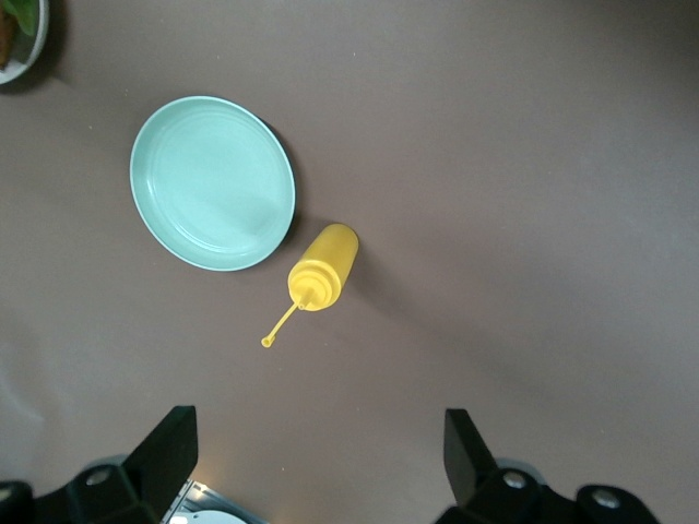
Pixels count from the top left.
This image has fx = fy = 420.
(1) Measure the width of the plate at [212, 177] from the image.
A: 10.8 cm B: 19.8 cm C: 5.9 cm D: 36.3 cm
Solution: B: 19.8 cm
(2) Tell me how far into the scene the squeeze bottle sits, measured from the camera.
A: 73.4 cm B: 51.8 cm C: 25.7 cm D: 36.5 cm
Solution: D: 36.5 cm
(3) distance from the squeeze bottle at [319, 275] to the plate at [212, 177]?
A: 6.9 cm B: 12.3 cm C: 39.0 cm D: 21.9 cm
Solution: D: 21.9 cm
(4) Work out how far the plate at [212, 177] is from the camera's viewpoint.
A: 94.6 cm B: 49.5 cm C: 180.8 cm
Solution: B: 49.5 cm
